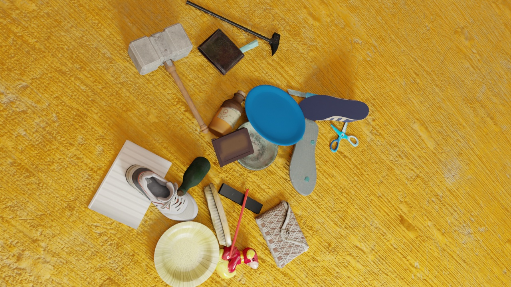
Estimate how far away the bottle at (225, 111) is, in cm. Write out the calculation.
Opposite edges: (241, 90), (216, 135)
Actual size across the view ≈ 15.9 cm
Size in pixels = √((241 - 216)² + (135 - 90)²) = 51 px
Focal length ≈ 370 px
Depth = focal length · actual size / size in pixels = 370 · 15.9 / 51 = 115.4 cm
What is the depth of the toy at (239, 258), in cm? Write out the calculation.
Opposite edges: (217, 263), (259, 263)
Actual size across the view ≈ 12.5 cm
Size in pixels = 259 - 217 = 42 px
Depth = focal length · actual size / size in pixels = 370 · 12.5 / 42 = 110.1 cm
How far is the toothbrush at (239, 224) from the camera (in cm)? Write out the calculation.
Opposite edges: (247, 188), (230, 258)
Actual size across the view ≈ 21.7 cm
Size in pixels = √((247 - 230)² + (258 - 188)²) = 72 px
Depth = focal length · actual size / size in pixels = 370 · 21.7 / 72 = 111.5 cm
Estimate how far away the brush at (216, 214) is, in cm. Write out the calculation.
Opposite edges: (209, 183), (227, 246)
Actual size across the view ≈ 19.4 cm
Size in pixels = √((227 - 209)² + (246 - 183)²) = 66 px
Depth = focal length · actual size / size in pixels = 370 · 19.4 / 66 = 108.8 cm
